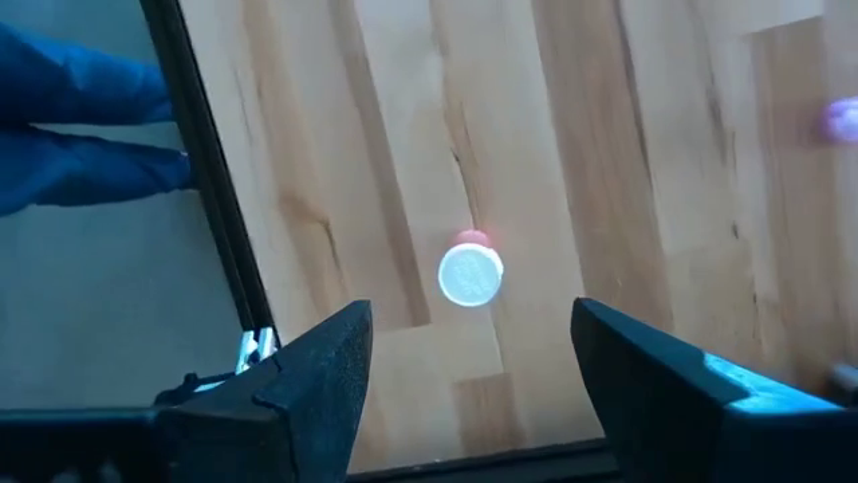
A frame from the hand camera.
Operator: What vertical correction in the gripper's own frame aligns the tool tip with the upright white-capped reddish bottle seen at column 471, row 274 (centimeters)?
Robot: Down: 2.1 cm.
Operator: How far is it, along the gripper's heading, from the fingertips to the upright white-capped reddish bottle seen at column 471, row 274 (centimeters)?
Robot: 7.0 cm.
